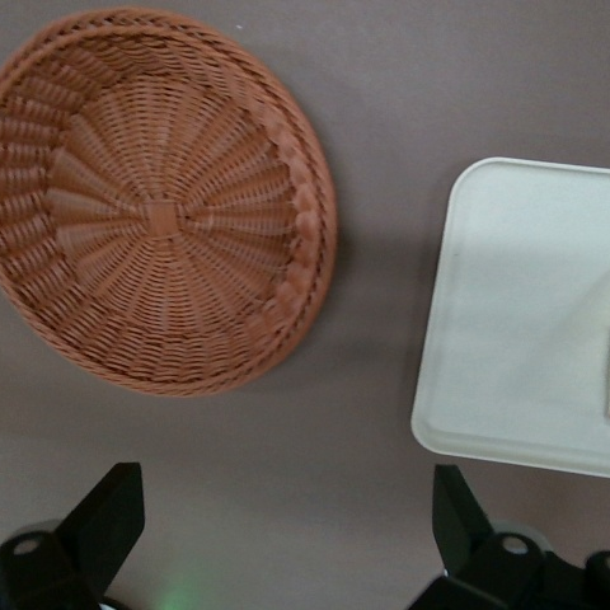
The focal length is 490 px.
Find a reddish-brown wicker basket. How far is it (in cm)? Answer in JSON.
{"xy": [151, 189], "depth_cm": 41.0}
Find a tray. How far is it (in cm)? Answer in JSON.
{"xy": [542, 235], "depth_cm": 39.2}
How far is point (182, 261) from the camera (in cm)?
42.6
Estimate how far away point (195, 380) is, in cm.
42.0
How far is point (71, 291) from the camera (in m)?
0.439
